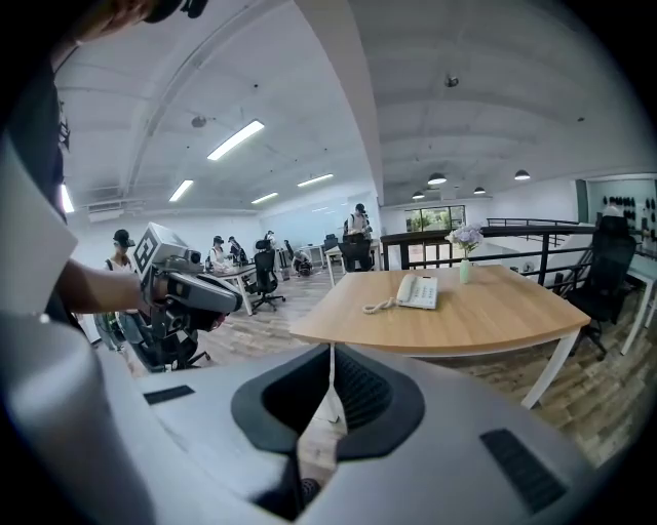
In the real scene, the spot at <276, 163> and the telephone at pixel <418, 292> are separated by 5.0 m, point to point.
Of the spot at <454, 255> and the telephone at pixel <418, 292>, the one farther from the camera is the spot at <454, 255>.
Along the camera's viewing axis, the spot at <406, 205> is 6.2 m out.
As the crow flies, the spot at <345, 124> to the spot at <186, 254> is 4.2 m.
In camera coordinates, the spot at <326, 272> has a depth of 4.4 m.
Ranking the spot at <276, 163> and the spot at <186, 254> by depth, the farther comes out as the spot at <276, 163>.
In camera coordinates, the spot at <294, 166> has a depth of 4.3 m.
